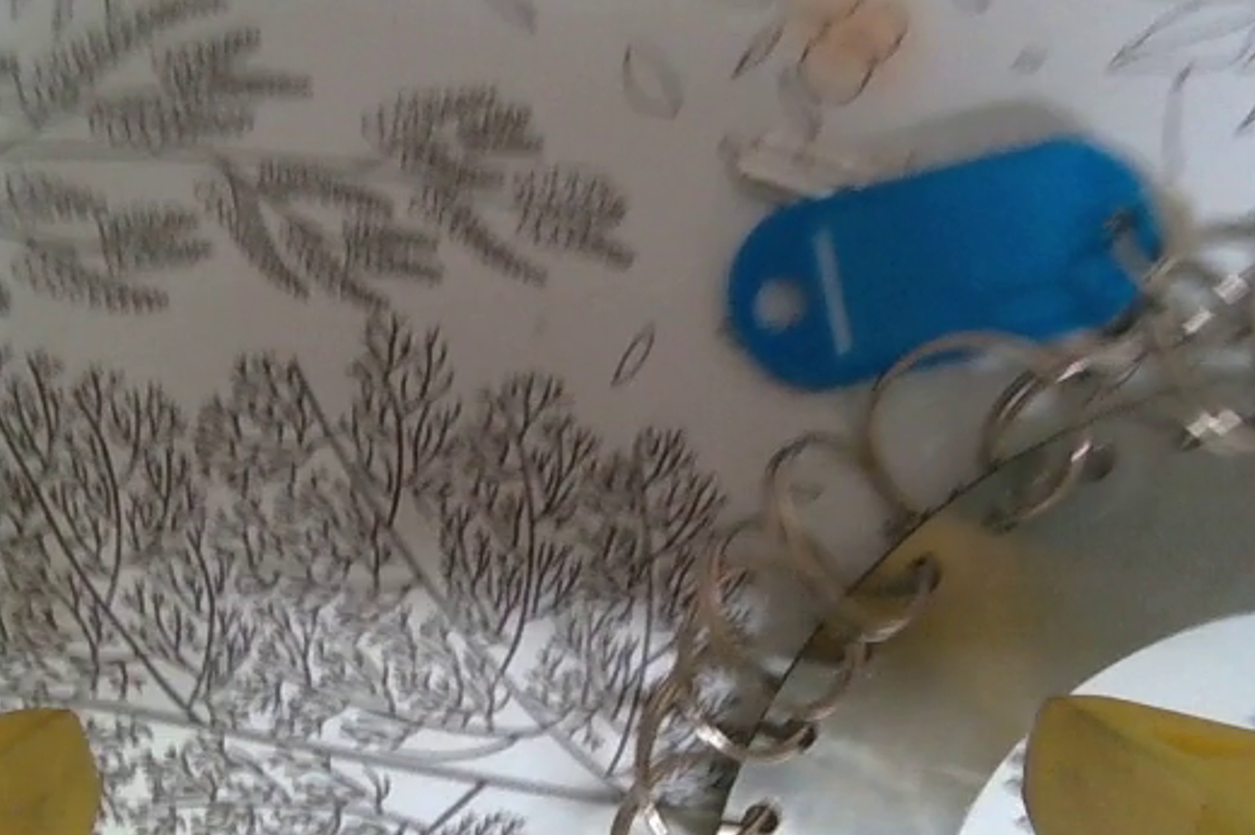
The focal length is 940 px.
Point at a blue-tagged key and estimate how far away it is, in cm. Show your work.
Pixel: (848, 281)
Edge pixels: (729, 318), (1154, 215)
Apparent size = √((1154 - 729)² + (318 - 215)²) = 437 px
Actual size ≈ 5.0 cm
Depth = focal length × actual size / apparent size = 940 × 5.0 / 437 = 10.8 cm
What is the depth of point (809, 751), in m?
0.113
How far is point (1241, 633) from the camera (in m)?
0.113
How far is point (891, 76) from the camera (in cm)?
10.9
